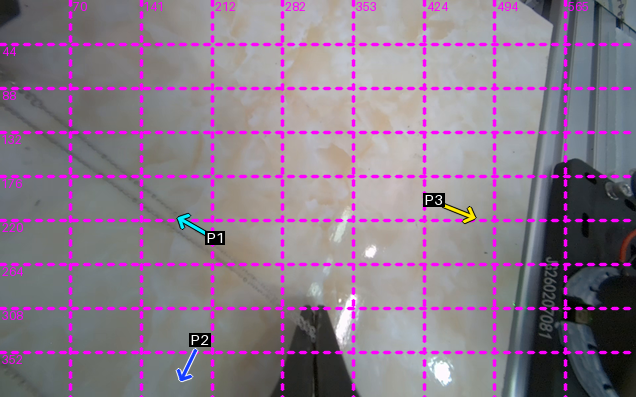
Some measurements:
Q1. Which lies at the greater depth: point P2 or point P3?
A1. point P3

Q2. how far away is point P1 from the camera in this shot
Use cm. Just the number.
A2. 9.8

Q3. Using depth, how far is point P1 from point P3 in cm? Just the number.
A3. 15.8

